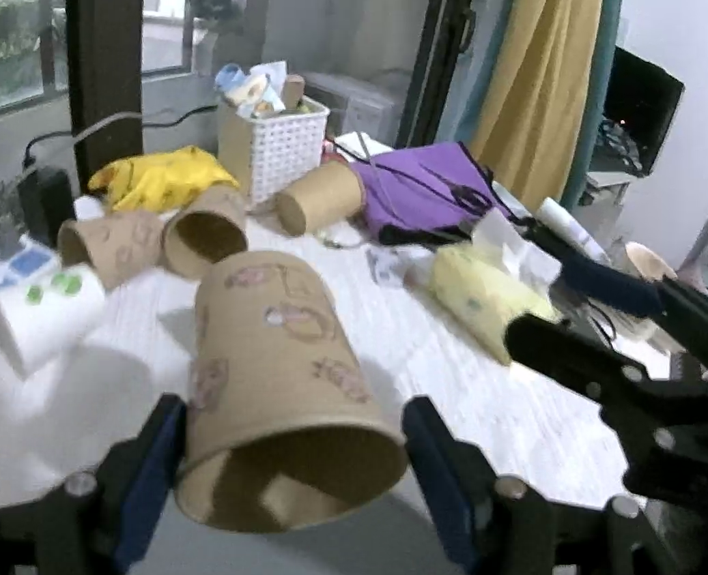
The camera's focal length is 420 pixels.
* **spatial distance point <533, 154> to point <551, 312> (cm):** 78.5
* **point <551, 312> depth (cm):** 34.5
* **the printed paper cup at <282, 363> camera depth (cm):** 10.0
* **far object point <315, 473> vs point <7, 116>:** point <7, 116>
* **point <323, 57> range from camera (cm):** 70.9
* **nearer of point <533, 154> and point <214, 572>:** point <214, 572>
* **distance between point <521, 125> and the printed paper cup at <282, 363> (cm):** 104.2
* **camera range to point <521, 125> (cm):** 94.0
